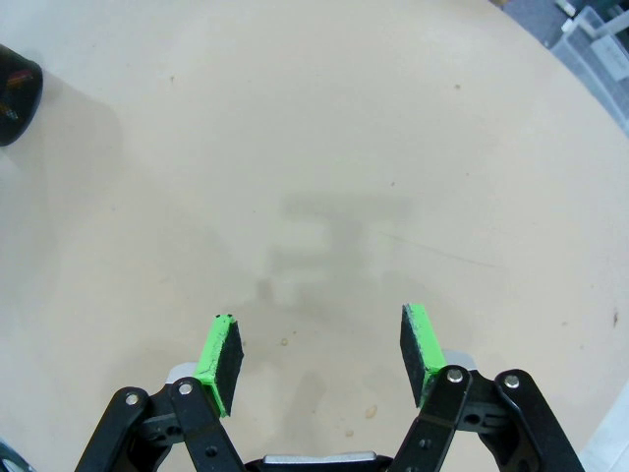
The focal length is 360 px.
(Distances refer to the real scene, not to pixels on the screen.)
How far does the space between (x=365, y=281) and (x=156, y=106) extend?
0.180 meters

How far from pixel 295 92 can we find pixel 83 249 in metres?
0.182

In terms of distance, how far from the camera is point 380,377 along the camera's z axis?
0.217 metres

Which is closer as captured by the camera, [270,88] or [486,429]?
[486,429]

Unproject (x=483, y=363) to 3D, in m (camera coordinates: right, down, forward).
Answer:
(0.116, 0.083, 0.217)

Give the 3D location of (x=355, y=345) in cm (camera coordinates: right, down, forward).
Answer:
(2.5, 6.5, 21.7)

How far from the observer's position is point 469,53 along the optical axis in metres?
0.211

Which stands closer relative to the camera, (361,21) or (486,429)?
(486,429)

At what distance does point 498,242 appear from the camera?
0.705 ft

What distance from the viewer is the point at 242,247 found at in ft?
0.706

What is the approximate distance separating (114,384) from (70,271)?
8.9cm

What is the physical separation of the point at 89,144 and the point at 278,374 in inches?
8.20

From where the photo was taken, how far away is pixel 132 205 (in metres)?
0.214

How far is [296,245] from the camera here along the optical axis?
0.706 feet

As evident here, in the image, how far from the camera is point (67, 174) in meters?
0.214

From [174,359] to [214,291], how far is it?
57mm

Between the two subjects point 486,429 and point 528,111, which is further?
point 528,111

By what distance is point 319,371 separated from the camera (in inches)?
8.56

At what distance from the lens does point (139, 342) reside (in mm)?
217

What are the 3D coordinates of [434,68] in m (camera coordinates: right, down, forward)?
(0.081, -0.118, 0.212)

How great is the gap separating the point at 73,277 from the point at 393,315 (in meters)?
0.225
